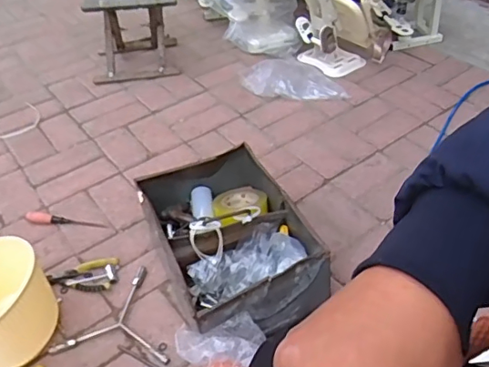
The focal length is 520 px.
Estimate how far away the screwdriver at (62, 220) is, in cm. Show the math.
Opposite edges: (24, 218), (106, 225)
Actual size parallel to the image plane ≈ 20.3 cm
Apparent size = √((106 − 24)² + (225 − 218)²) = 82 px
Depth = focal length × actual size ÷ apparent size = 520 × 20.3 ÷ 82 = 128.7 cm
